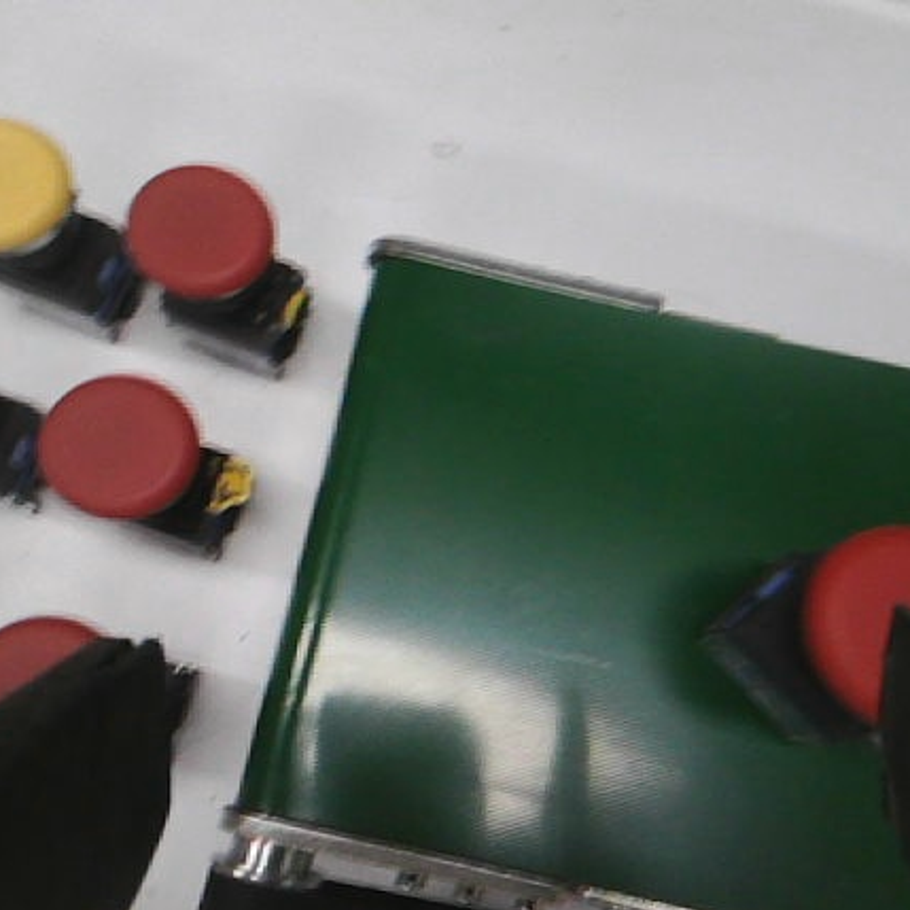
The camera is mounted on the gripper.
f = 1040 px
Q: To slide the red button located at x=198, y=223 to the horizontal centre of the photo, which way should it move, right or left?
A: right
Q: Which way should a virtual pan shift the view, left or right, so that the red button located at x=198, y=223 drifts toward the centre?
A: left
